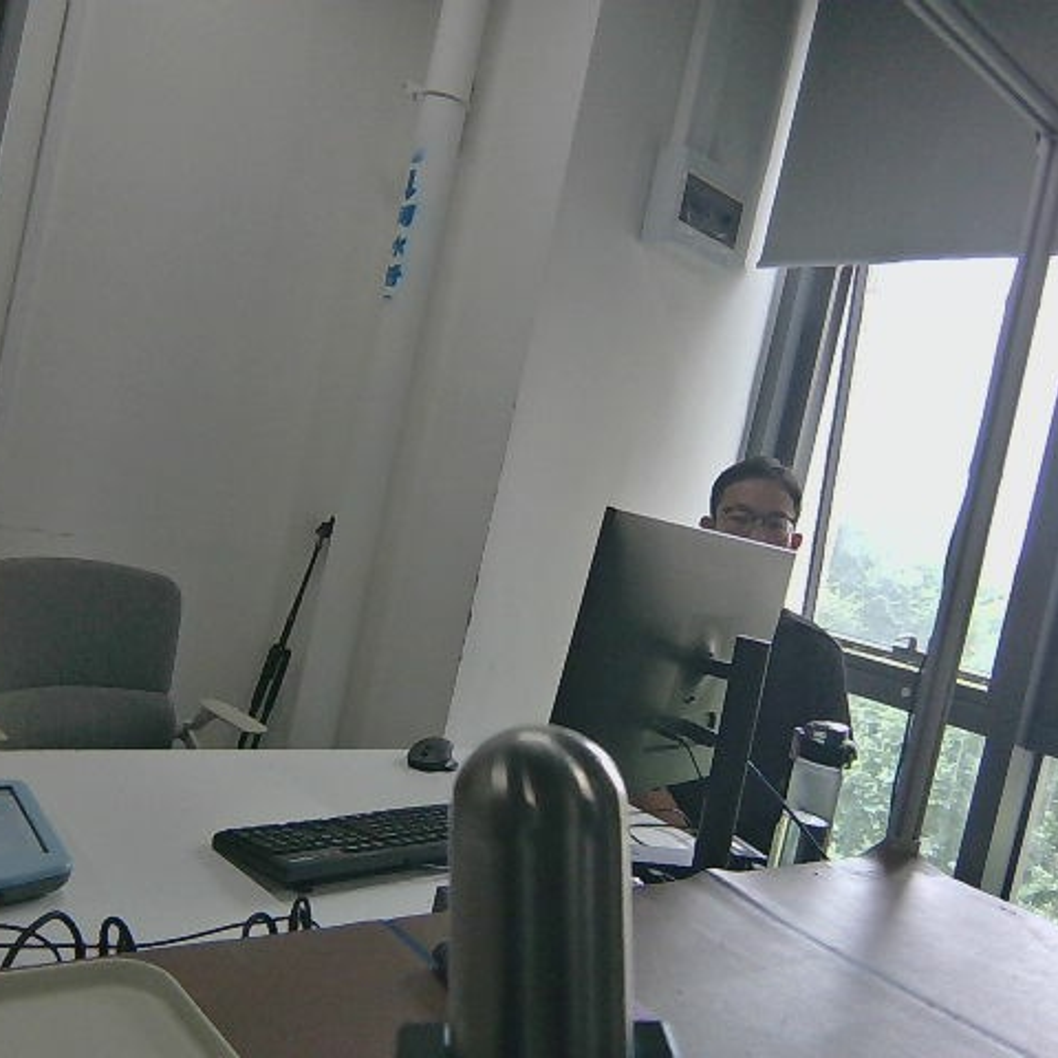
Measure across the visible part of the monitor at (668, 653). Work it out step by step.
Real span ≈ 32.1 cm
Opposite edges: (632, 794), (700, 530)
Span in the image = √((700 − 632)² + (794 − 530)²) = 273 px
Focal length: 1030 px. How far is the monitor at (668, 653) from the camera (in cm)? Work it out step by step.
Distance from the camera = focal length × real span / span in the image = 1030 × 32.1 / 273 = 121.1 cm
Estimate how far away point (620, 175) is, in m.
2.525
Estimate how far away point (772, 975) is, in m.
0.838
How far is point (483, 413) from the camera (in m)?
2.493
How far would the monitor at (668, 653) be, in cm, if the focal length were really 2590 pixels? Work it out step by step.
Distance from the camera = focal length × real span / span in the image = 2590 × 32.1 / 273 = 304.5 cm
